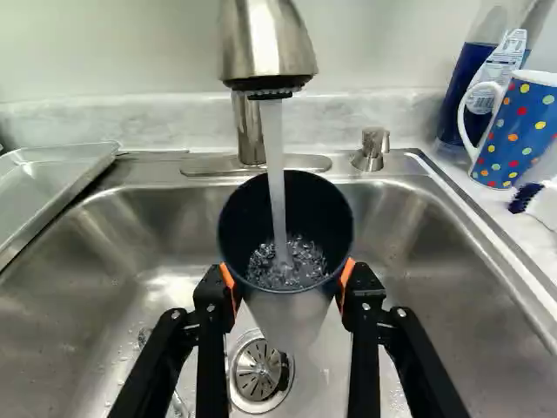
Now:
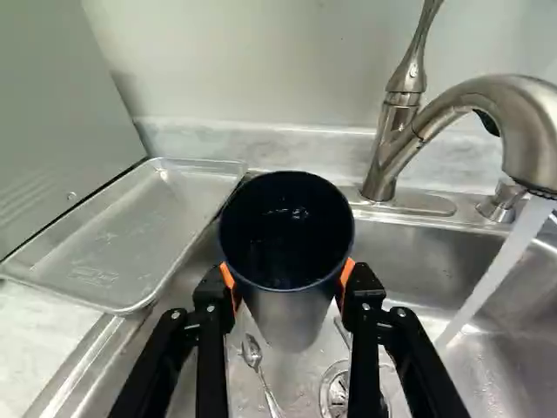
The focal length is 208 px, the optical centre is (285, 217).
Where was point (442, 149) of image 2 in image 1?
[317, 108]
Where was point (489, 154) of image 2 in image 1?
[359, 109]
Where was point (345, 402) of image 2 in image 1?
[254, 371]
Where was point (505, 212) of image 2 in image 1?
[372, 160]
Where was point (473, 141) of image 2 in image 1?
[341, 97]
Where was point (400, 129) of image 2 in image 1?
hidden
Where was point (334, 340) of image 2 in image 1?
[243, 313]
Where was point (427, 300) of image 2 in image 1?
hidden
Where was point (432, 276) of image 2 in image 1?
hidden
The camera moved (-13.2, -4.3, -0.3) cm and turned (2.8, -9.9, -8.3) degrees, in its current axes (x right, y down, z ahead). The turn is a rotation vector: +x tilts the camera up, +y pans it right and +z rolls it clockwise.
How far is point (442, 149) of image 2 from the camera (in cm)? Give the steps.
Match in image 1: (317, 108)
Lens distortion: small
With the camera's turn undone = (317, 108) rotated by (-2.8, 9.9, 8.3) degrees = (369, 124)
Disparity in x = 369 - 442 = -73 px
Pixels from centre = 369 - 285 = 84 px
Depth = (focal length * move right - pixels from centre * move ahead) / disparity = (208 * (-13.2) - 84 * (-0.3)) / (-73) = (-2745.6 - (-25.2)) / (-73) = -2720.4 / (-73) = 37.3 cm
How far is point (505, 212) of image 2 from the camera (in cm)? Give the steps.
Match in image 1: (372, 160)
Lens distortion: too large to triangulate
Depth ~ 31.5 cm
